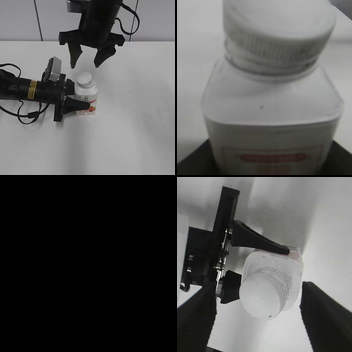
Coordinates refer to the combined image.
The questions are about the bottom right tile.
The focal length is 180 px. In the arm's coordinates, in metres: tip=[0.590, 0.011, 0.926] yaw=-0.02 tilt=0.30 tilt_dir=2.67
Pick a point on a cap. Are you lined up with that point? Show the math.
Cap: pixel (262, 295)
Spot straight below the gripper: (266, 280)
Offset right in the picture ≈ -0.003 m
Offset up in the picture ≈ -0.012 m
Picture right, in the arm's axes = (cos(yaw), sin(yaw)) = (cos(-0.02), sin(-0.02)) = (1.000, -0.020)
Picture up, in the arm's axes = (-sin(yaw), cos(yaw)) = (0.020, 1.000)
Move = offset right × picture right + offset up × picture up = -0.003 × (1.000, -0.020) + (-0.012) × (0.020, 1.000) = (-0.003, -0.012) m
New position = tip + move = (0.590, 0.011) + (-0.003, -0.012) = (0.587, -0.001) m
Length of the move = √((-0.003)² + (-0.012)²) = 0.012 m
Lined up (within 0.02 m)? 0.012 < 0.02, so yes
